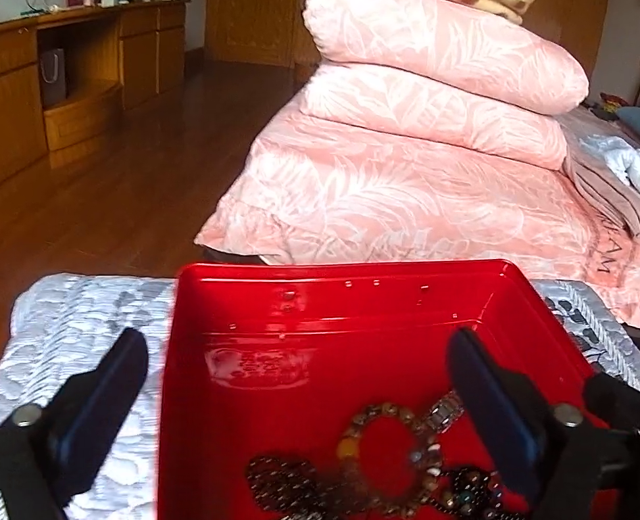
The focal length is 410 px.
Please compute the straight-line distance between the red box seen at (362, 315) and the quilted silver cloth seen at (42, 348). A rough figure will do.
about 24 centimetres
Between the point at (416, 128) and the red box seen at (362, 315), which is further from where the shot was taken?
the point at (416, 128)
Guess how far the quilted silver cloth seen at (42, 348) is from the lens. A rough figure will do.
about 24 centimetres
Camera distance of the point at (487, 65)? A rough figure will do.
about 70 centimetres
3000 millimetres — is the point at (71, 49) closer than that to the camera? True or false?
true
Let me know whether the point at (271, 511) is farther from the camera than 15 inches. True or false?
false
